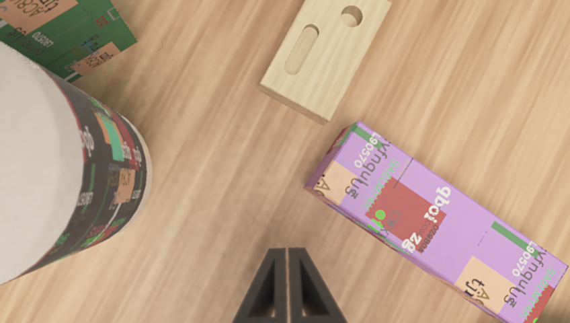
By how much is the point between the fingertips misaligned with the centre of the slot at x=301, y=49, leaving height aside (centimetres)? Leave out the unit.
8.4
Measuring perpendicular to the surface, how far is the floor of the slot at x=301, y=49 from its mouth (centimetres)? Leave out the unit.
0.5
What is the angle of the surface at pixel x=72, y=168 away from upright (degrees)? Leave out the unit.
0
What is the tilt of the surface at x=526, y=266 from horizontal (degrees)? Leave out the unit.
0
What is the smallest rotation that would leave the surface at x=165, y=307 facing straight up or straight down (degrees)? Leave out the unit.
0
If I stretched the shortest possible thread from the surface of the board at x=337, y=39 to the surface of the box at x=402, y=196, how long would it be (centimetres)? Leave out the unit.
0.8
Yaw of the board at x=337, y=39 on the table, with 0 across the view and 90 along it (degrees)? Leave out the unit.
62
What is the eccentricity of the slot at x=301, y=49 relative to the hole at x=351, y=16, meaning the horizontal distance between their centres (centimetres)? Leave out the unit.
2.7
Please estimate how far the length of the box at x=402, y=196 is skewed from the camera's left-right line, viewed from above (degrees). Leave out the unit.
34
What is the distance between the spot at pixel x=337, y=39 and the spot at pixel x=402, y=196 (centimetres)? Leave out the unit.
7.6
